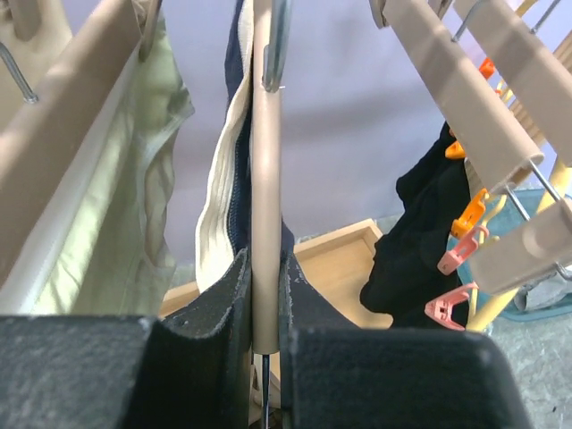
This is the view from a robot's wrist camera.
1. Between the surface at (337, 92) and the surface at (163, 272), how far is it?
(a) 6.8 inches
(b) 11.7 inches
(b) 11.7 inches
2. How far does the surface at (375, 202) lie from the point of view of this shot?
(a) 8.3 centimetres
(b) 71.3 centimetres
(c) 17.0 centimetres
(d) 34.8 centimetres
(b) 71.3 centimetres
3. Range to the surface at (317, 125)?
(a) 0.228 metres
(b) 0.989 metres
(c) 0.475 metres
(c) 0.475 metres
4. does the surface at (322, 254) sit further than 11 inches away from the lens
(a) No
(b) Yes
(b) Yes
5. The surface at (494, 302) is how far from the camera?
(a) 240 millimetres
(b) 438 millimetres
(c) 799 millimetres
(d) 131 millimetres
(a) 240 millimetres
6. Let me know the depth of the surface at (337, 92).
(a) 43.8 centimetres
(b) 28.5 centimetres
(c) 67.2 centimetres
(a) 43.8 centimetres
